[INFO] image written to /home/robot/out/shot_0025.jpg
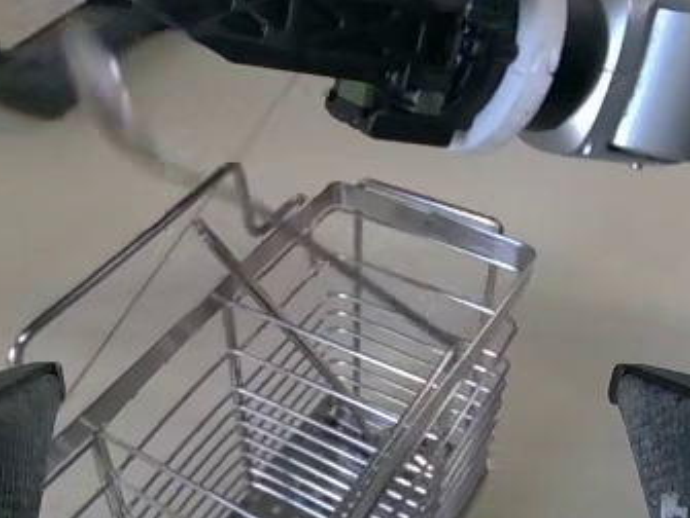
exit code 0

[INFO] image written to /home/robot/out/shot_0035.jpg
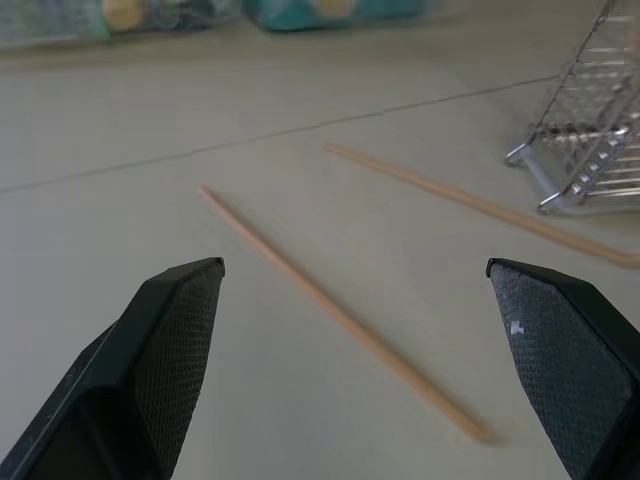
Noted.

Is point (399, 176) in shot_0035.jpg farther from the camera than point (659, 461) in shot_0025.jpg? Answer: Yes.
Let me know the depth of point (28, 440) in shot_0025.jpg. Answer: 86 mm.
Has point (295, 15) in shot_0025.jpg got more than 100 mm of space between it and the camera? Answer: Yes.
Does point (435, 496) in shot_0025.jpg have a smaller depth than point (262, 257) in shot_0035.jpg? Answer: No.
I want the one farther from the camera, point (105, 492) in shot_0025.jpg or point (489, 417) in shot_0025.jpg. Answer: Point (489, 417) in shot_0025.jpg.
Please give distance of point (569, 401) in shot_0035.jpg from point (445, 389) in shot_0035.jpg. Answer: 134 mm.
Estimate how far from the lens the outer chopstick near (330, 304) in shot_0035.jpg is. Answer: 222 mm.
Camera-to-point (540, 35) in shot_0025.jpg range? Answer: 229 mm.
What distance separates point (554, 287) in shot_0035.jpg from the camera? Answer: 75 mm.
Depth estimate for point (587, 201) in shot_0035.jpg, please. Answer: 287 mm.
